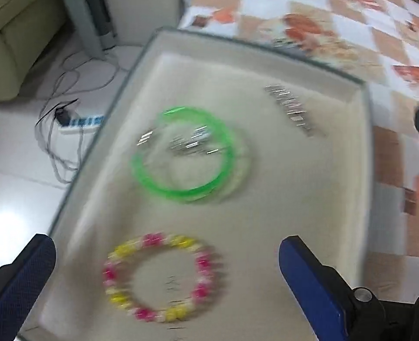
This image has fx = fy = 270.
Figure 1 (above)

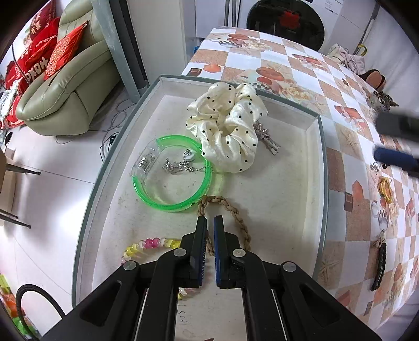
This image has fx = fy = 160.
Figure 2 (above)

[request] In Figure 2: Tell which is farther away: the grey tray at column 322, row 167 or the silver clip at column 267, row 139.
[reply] the silver clip
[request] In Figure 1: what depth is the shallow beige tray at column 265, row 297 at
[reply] approximately 172 mm
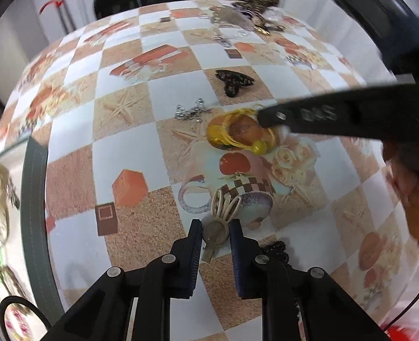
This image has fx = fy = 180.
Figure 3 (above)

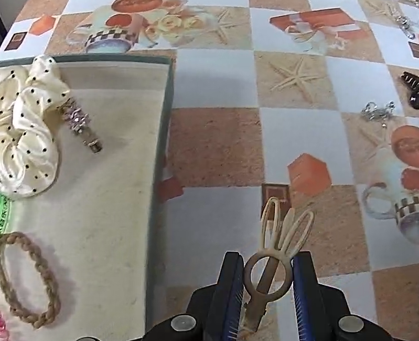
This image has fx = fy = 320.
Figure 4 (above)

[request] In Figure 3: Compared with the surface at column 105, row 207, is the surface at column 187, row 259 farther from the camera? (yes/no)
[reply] no
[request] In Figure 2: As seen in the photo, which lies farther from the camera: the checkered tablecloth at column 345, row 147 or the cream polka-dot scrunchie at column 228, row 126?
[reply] the checkered tablecloth
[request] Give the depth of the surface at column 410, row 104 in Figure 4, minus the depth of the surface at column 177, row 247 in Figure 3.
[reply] 164 mm
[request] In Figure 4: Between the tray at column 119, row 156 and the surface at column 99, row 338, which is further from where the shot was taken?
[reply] the tray at column 119, row 156
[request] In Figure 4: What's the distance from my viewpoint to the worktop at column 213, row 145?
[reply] approximately 228 mm
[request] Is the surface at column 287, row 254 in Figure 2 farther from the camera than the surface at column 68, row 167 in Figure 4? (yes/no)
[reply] no
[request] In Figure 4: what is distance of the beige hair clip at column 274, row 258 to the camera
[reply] approximately 124 mm
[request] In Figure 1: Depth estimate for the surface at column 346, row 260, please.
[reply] approximately 178 mm
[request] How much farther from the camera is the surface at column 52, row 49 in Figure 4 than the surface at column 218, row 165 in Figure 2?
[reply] 128 mm
